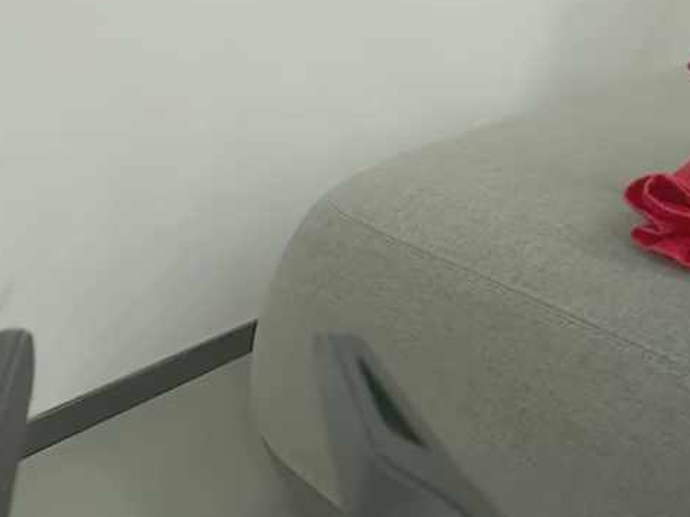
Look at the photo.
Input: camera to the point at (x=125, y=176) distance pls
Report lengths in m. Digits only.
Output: 0.692
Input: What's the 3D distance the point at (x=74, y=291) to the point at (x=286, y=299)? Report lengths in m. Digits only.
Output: 0.260
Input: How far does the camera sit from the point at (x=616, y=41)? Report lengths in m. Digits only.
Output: 1.398
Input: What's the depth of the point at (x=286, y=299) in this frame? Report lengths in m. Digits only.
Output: 0.577
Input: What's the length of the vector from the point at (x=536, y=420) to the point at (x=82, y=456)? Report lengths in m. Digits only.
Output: 0.498
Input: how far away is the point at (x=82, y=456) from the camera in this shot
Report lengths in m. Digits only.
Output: 0.734
